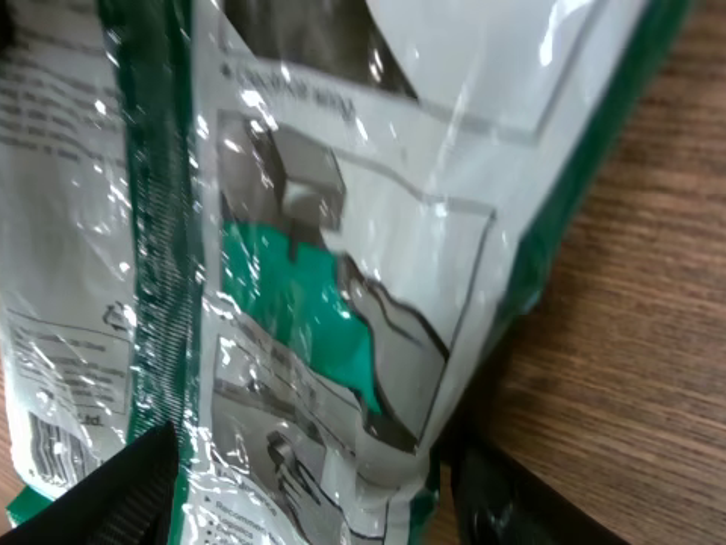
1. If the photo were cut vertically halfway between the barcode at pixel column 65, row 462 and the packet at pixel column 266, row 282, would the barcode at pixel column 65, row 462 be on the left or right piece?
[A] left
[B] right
[A] left
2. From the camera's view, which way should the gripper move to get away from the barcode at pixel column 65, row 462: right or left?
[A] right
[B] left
[A] right
